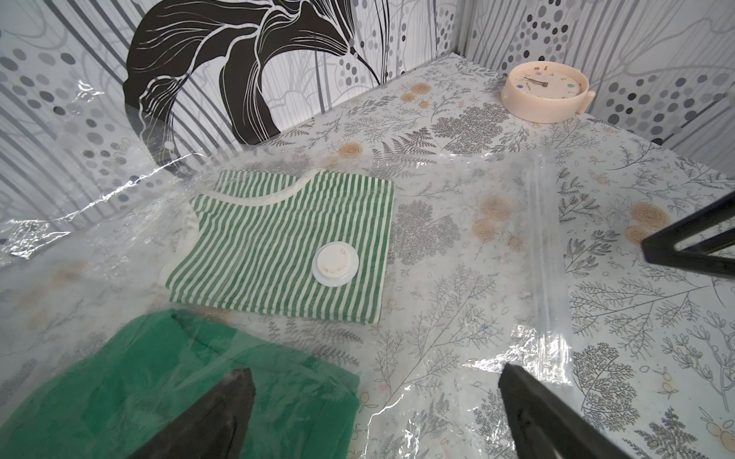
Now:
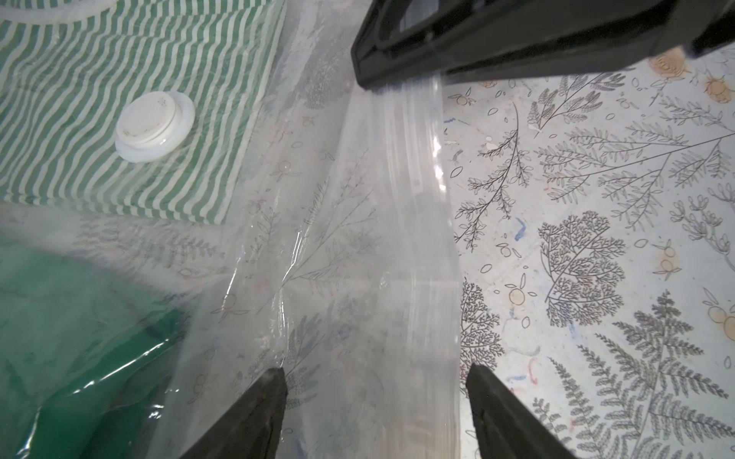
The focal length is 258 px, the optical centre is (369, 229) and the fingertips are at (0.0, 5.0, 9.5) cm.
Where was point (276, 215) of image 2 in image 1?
[390, 337]
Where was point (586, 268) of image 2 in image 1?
[607, 386]
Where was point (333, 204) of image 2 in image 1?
[426, 331]
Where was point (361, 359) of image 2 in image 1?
[456, 447]
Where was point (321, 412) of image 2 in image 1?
out of view
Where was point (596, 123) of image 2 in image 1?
[596, 278]
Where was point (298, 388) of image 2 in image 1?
out of view
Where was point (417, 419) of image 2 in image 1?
out of view
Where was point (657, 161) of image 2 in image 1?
[645, 307]
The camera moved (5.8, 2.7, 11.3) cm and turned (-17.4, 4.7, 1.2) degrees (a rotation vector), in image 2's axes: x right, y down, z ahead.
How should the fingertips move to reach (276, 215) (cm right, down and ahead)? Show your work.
Same point in image 1: (390, 337)
Lens distortion: small
Without the rotation = (390, 337) rotated by (17.4, -4.7, -1.2) degrees = (369, 253)
Shift in x = 369 - 276 = 93 px
Pixels from centre = 369 - 369 = 0 px
Depth = (focal length * move right - pixels from centre * move ahead) / shift = (258 * 5.8 - 0 * 11.3) / 93 = (1496.4 - 0) / 93 = 1496.4 / 93 = 16.1 cm
Right of the camera = (x - centre x) * depth / focal length = (276 - 369) * 16.1 / 258 = -5.8 cm
Down from the camera = (y - centre y) * depth / focal length = (215 - 229) * 16.1 / 258 = -0.9 cm
Offset = (right, down, depth) - fingertips = (-5.8, -0.9, 16.1) - (0.0, 5.0, 9.5) = (-5.8, -5.9, 6.6) cm
Between the fingers? no
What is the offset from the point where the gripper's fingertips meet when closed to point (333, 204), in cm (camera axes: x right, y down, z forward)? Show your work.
Same point in image 1: (426, 331)
Lens distortion: small
Without the rotation = (426, 331) rotated by (17.4, -4.7, -1.2) degrees = (402, 246)
Shift in x = 402 - 333 = 69 px
Pixels from centre = 402 - 369 = 33 px
Depth = (focal length * move right - pixels from centre * move ahead) / shift = (258 * 5.8 - 33 * 11.3) / 69 = (1496.4 - 372.9) / 69 = 1123.5 / 69 = 16.3 cm
Right of the camera: about -2.3 cm
Down from the camera: about -1.4 cm
Offset = (right, down, depth) - fingertips = (-2.3, -1.4, 16.3) - (0.0, 5.0, 9.5) = (-2.3, -6.4, 6.8) cm
Between the fingers? no
